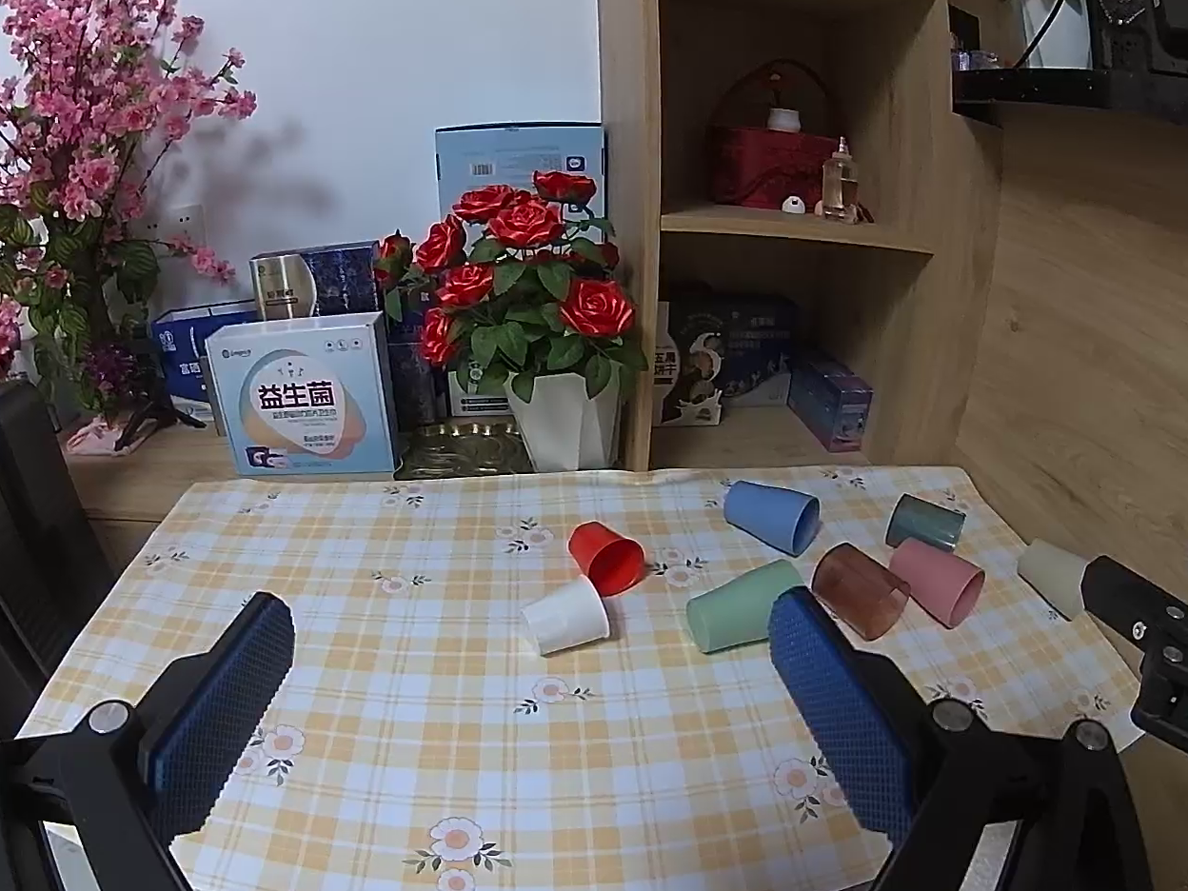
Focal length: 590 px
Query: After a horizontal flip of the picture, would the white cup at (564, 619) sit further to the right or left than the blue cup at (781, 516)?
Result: right
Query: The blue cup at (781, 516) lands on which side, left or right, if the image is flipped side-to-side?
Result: left
